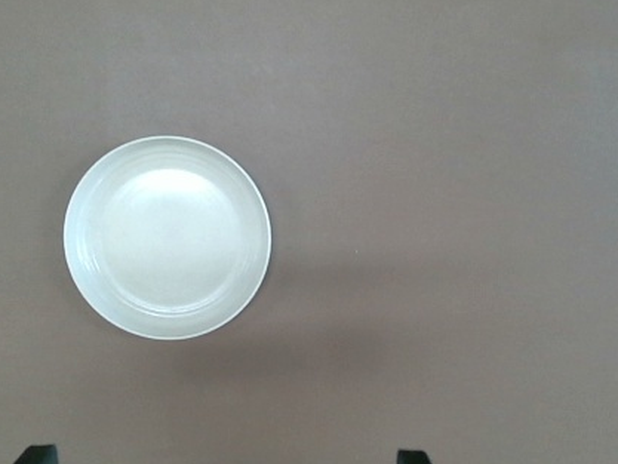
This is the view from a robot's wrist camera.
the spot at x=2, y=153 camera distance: 21 in
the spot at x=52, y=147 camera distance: 21 in
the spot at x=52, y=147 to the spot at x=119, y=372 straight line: 9 in
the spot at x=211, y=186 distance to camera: 22 in
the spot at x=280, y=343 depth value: 23 in
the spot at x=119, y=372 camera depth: 23 in
